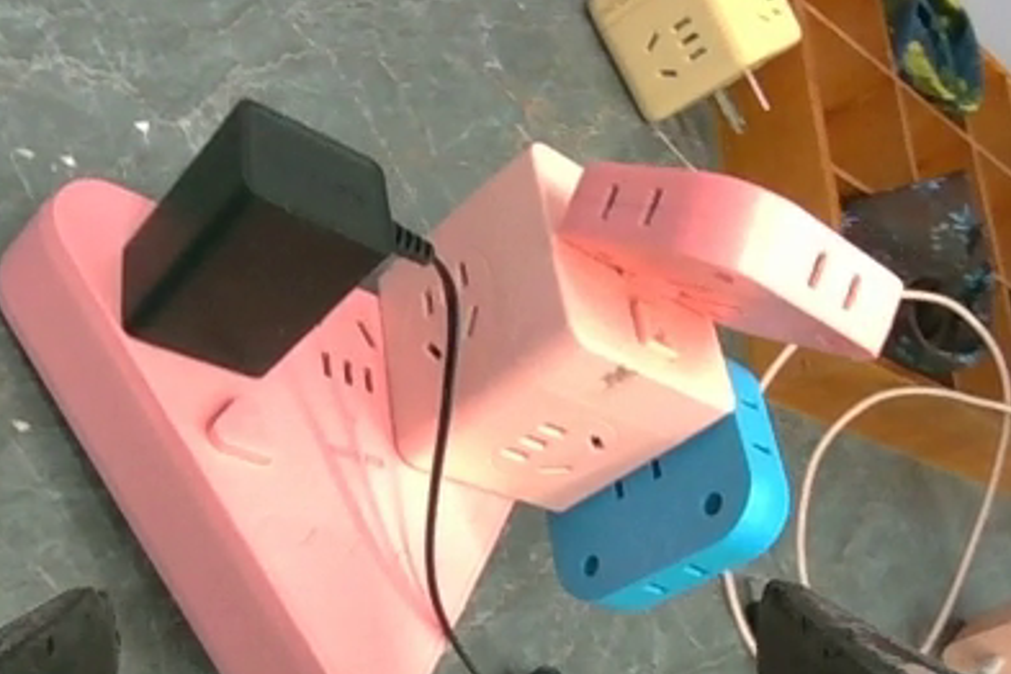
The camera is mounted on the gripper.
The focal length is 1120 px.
please estimate depth for the pink socket block at 266,490
Measure in millimetres. about 234 mm
To grasp the black plug, what opening width is needed (millimetres)? about 53 mm
What's the 3D distance the pink socket block at 266,490 to the black plug at 266,232 (millimetres)? about 56 mm
